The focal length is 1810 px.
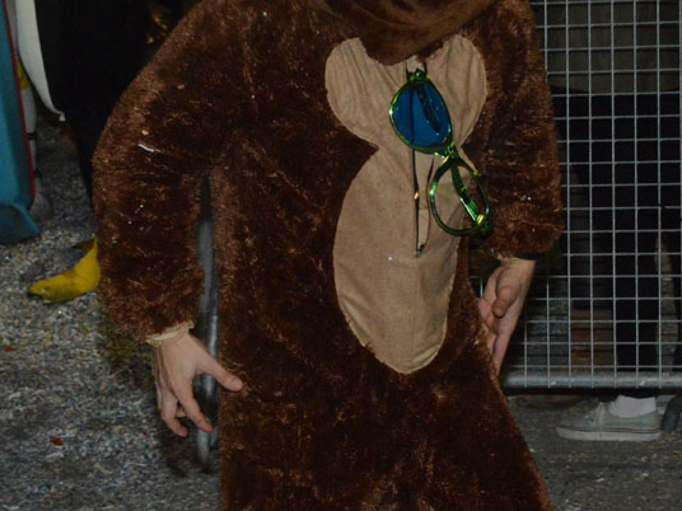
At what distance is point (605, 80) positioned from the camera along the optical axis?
4615mm

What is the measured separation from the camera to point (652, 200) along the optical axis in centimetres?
483

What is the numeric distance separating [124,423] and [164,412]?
2.54m

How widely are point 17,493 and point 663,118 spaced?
2010mm

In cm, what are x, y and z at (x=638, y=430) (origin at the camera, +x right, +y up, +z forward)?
(83, -49, 507)

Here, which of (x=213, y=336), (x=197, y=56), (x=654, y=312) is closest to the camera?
(x=197, y=56)

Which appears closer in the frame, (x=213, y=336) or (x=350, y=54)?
(x=350, y=54)

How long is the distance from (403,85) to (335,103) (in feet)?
0.37

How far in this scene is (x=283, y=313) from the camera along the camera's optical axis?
2839 millimetres

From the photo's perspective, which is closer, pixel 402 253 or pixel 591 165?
pixel 402 253

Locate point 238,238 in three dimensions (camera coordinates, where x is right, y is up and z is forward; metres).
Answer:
(-0.16, 0.03, 2.84)

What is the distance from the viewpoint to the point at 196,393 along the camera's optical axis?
476cm

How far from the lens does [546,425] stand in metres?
5.20

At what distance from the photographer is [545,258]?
486 cm

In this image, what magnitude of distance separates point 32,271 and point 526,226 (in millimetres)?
4034

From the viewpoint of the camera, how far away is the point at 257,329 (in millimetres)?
2851

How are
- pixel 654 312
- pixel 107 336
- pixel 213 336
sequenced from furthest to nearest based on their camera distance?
pixel 107 336 > pixel 654 312 > pixel 213 336

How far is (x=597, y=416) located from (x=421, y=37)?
2544 mm

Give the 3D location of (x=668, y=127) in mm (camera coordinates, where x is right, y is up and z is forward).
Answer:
(849, 331, 4698)

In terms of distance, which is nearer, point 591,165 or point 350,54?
point 350,54

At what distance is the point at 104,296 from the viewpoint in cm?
286

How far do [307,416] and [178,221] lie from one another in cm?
37

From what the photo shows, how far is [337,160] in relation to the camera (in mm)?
2803
